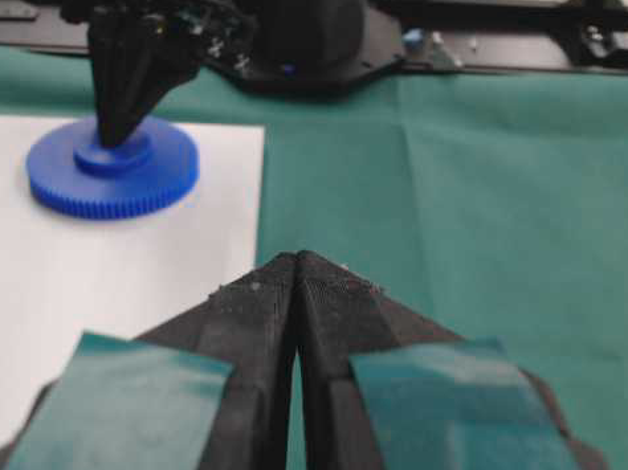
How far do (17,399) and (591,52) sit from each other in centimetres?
63.9

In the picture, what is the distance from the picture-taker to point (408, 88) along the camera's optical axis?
734mm

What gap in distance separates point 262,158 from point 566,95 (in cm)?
27.3

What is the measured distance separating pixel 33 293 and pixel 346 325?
409 millimetres

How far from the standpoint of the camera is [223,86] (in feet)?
2.34

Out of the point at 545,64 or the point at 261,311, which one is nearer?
the point at 261,311

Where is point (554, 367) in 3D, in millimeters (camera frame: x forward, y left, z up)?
(467, -131, -72)

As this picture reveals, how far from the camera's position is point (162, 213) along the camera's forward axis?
0.56 m

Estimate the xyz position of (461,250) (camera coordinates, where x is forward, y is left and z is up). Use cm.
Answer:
(55.0, -9.5, -1.0)

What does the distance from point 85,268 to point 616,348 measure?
313mm

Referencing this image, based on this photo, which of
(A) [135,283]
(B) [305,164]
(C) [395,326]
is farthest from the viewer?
(B) [305,164]

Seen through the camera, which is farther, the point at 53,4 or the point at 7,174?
the point at 53,4

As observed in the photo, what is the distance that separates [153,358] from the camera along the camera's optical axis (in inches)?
3.39

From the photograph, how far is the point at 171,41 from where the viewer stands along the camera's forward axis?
0.53 metres

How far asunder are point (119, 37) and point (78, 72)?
0.19m

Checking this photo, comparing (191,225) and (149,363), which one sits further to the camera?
(191,225)

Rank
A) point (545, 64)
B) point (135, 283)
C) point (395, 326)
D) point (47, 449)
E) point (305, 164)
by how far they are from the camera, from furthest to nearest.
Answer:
point (545, 64)
point (305, 164)
point (135, 283)
point (395, 326)
point (47, 449)

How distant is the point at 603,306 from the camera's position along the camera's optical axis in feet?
1.69

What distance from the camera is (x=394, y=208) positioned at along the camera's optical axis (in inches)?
23.03

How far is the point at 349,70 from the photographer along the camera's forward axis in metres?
0.73

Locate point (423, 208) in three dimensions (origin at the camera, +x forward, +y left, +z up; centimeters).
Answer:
(58.8, -7.5, 1.8)

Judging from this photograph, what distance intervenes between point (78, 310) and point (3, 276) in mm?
58

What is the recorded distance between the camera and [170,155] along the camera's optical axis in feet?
1.92
